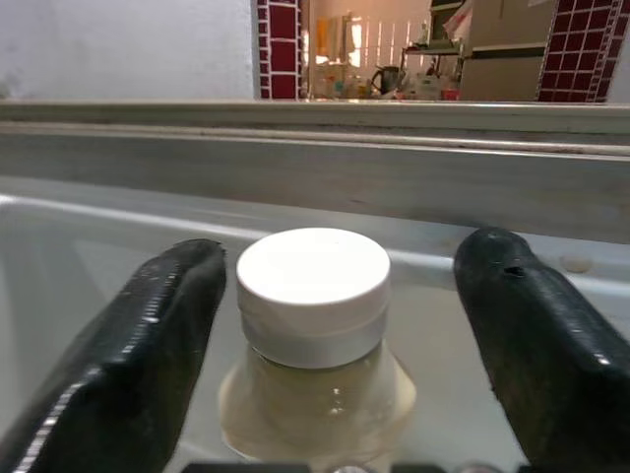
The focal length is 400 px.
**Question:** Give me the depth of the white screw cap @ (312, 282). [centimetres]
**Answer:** 8.4 cm

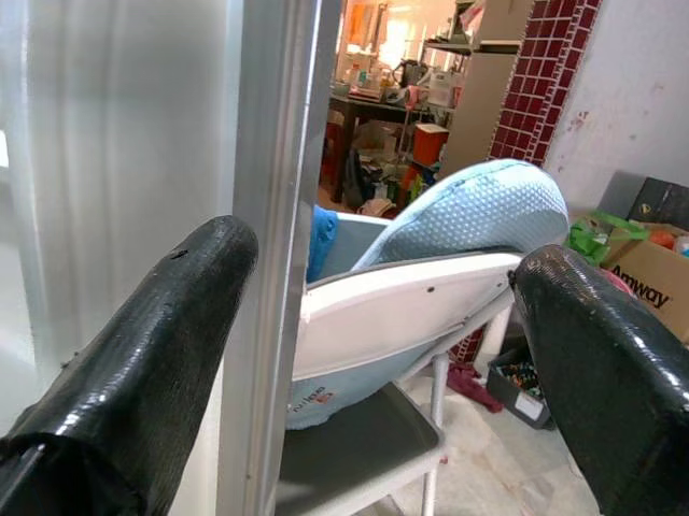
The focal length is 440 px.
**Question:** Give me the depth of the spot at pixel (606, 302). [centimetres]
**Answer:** 7.4 cm

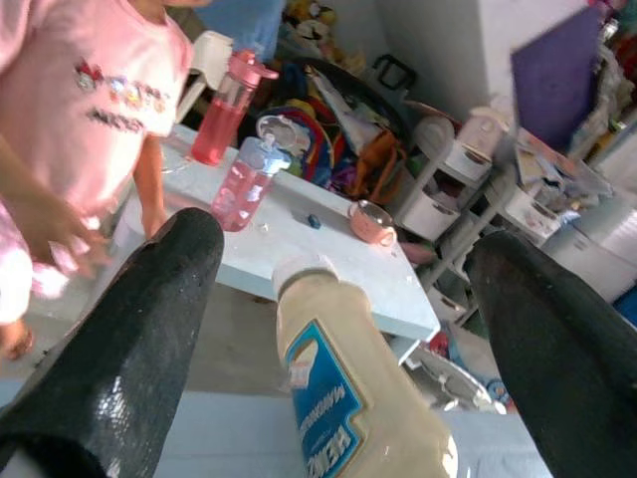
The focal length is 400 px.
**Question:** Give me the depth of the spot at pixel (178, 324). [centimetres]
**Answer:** 7.3 cm

